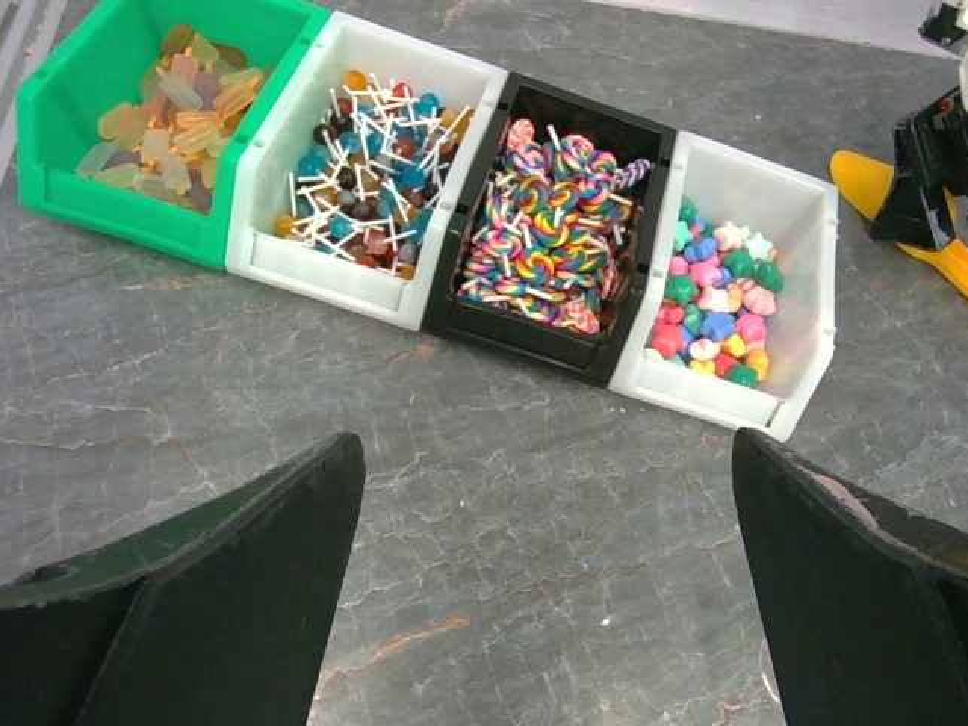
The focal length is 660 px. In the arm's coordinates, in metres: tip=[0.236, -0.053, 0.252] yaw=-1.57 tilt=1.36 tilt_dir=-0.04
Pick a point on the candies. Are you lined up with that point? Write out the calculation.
Candies: pixel (714, 309)
Where the gripper would land if lowered vertically: (463, 596)
Offset right in the image ~ 0.160 m
Offset up in the image ~ 0.187 m
Image right, in the arm's axes = (cos(yaw), sin(yaw)) = (cos(-1.57), sin(-1.57)) = (0.001, -1.000)
Image up, in the arm's axes = (-sin(yaw), cos(yaw)) = (1.000, 0.001)
Move = offset right * image right + offset up * image up = 0.160 * (0.001, -1.000) + 0.187 * (1.000, 0.001) = (0.187, -0.160) m
Goal = tip + move = (0.236, -0.053) + (0.187, -0.160) = (0.423, -0.213) m
Length of the move = sqrt(0.187**2 + (-0.160)**2) = 0.246 m
Lined up (within 0.02 m)? 0.246 >= 0.02, so no
